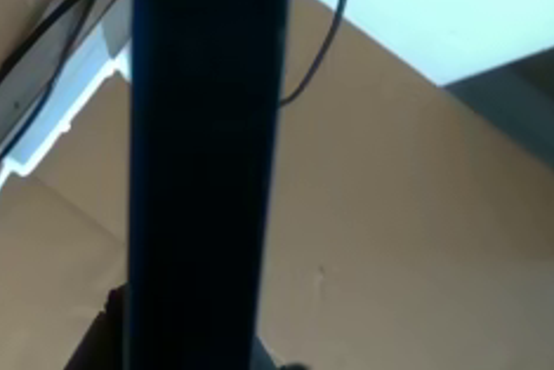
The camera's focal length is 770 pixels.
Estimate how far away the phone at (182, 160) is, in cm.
5.4
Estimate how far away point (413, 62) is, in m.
1.017
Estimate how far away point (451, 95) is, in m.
1.006
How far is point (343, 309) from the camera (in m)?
0.952
